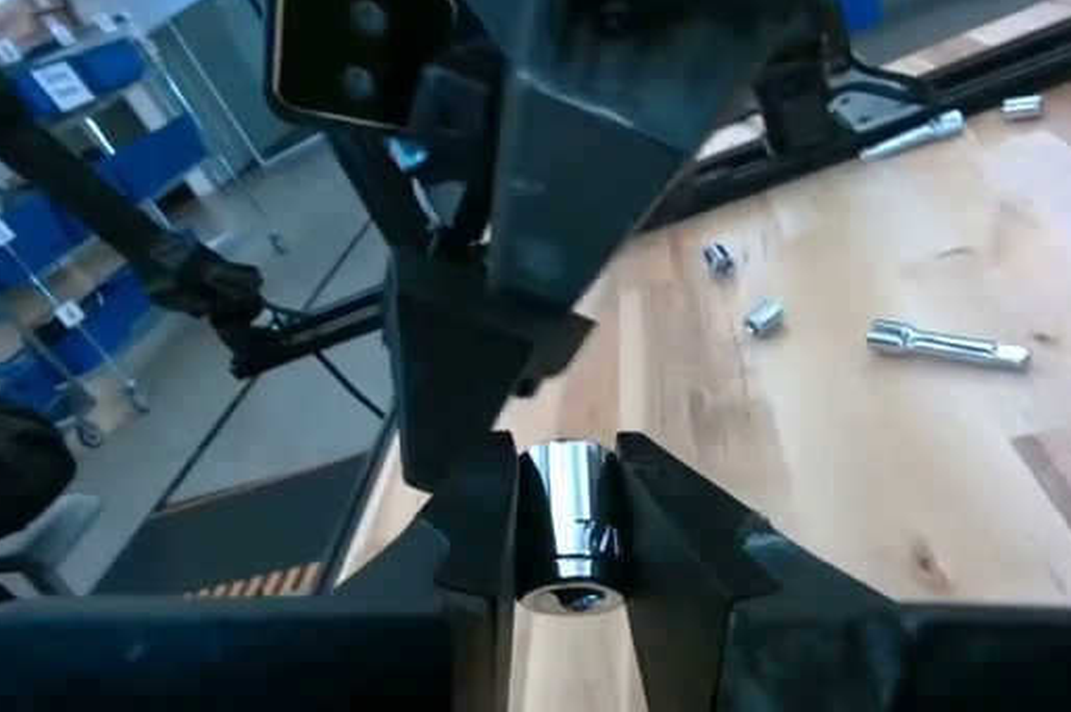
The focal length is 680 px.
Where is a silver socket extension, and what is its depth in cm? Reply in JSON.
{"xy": [942, 128], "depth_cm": 50.4}
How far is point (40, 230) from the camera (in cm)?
303.7
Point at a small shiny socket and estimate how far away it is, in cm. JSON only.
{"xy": [567, 565], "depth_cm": 8.5}
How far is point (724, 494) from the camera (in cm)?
8.2
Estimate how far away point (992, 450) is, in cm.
28.6
